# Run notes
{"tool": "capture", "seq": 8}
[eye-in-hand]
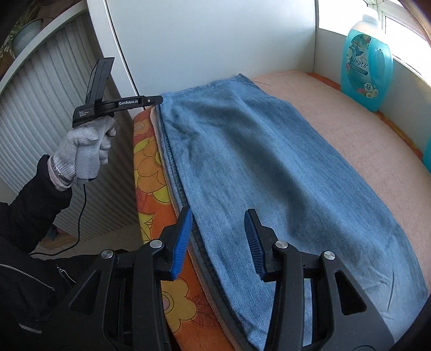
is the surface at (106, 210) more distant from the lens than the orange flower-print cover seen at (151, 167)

Yes.

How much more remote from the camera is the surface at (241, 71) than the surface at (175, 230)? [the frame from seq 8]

33.7 cm.

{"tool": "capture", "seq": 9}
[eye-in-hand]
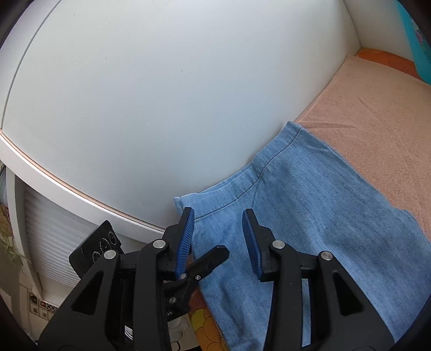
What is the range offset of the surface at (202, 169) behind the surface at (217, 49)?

9.0 cm.

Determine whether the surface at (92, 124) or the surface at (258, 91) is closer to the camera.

The surface at (92, 124).

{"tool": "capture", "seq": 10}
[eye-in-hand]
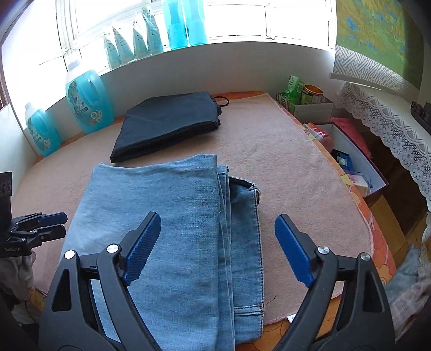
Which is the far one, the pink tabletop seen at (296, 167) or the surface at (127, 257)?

The pink tabletop seen at (296, 167).

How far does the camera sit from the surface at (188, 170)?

17.7 cm.

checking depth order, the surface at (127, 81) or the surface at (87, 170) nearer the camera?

The surface at (87, 170).

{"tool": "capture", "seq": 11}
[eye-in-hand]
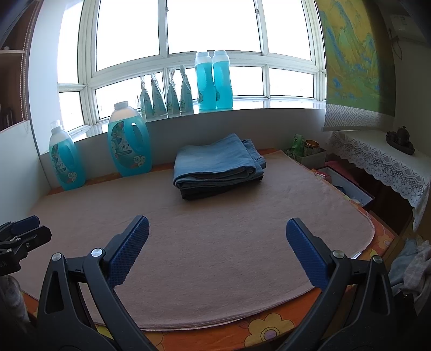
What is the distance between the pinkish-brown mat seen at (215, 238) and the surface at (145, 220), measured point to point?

22.4 cm.

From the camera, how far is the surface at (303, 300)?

16.6 cm.

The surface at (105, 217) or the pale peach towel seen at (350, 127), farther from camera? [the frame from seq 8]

The surface at (105, 217).

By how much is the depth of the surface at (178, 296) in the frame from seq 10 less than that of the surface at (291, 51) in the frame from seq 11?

110.5 cm.

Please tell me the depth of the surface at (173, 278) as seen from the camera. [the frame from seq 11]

22.4 cm.

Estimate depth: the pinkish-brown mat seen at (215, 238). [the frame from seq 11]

30.5 cm.

